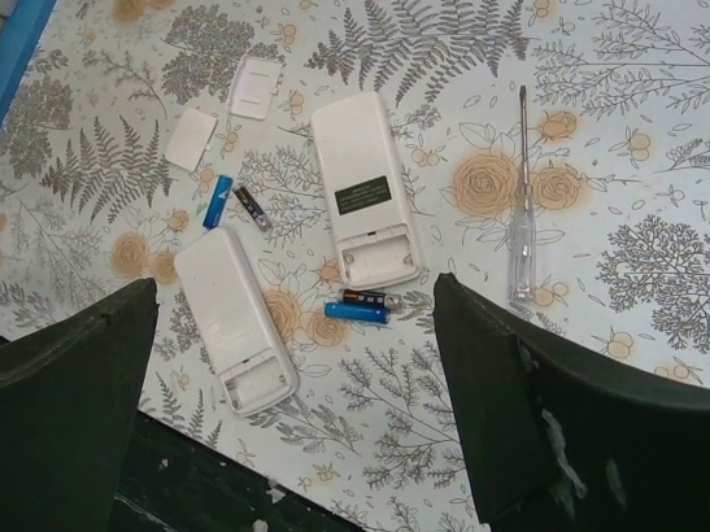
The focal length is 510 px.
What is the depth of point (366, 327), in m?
0.344
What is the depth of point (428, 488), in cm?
31.3
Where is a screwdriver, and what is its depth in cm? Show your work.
Position in the image: (523, 240)
Endpoints: (521, 300), (526, 90)
Span in the image = sqrt((526 - 521)^2 + (300 - 90)^2) = 210 px
Physical span: about 13.3 cm
Distance = focal length * physical span / span in the image = 510 * 13.3 / 210 = 32.3 cm
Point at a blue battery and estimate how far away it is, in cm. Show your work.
Position in the image: (223, 184)
Endpoints: (208, 229), (227, 176)
Span in the image = sqrt((227 - 208)^2 + (229 - 176)^2) = 56 px
Physical span: about 4.3 cm
Distance = focal length * physical span / span in the image = 510 * 4.3 / 56 = 39.2 cm
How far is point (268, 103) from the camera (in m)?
0.399
